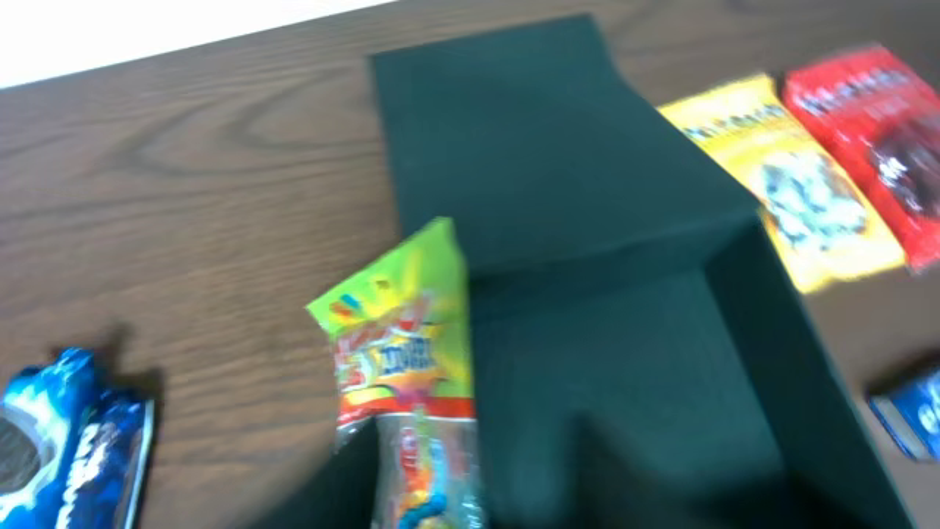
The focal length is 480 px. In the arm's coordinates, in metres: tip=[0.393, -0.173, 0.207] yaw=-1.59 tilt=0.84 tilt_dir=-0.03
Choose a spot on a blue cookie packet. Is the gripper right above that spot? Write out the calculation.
Blue cookie packet: at (77, 423)
Spot straight below the gripper: (466, 449)
Gap right in the picture ≈ -0.225 m
Gap up in the picture ≈ 0.012 m
Picture right, in the arm's axes = (cos(yaw), sin(yaw)) = (cos(-1.59), sin(-1.59)) = (-0.019, -1.000)
Picture up, in the arm's axes = (-sin(yaw), cos(yaw)) = (1.000, -0.019)
Move = gap right · picture right + gap up · picture up = -0.225 · (-0.019, -1.000) + 0.012 · (1.000, -0.019) = (0.016, 0.225) m
New position = tip + move = (0.393, -0.173) + (0.016, 0.225) = (0.409, 0.052) m
Length of the move = √(0.016² + 0.225²) = 0.226 m
Lined up (within 0.02 m)? 0.226 ≥ 0.02, so no
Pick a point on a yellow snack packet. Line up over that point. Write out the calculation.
Yellow snack packet: at (837, 244)
Spot straight below the gripper: (466, 449)
Gap right in the picture ≈ 0.247 m
Gap up in the picture ≈ 0.127 m
Picture right, in the arm's axes = (cos(yaw), sin(yaw)) = (cos(-1.59), sin(-1.59)) = (-0.019, -1.000)
Picture up, in the arm's axes = (-sin(yaw), cos(yaw)) = (1.000, -0.019)
Move = gap right · picture right + gap up · picture up = 0.247 · (-0.019, -1.000) + 0.127 · (1.000, -0.019) = (0.122, -0.249) m
New position = tip + move = (0.393, -0.173) + (0.122, -0.249) = (0.515, -0.422) m
Length of the move = √(0.122² + (-0.249)²) = 0.277 m
Lined up before the move (within 0.02 m)? 0.277 ≥ 0.02, so no
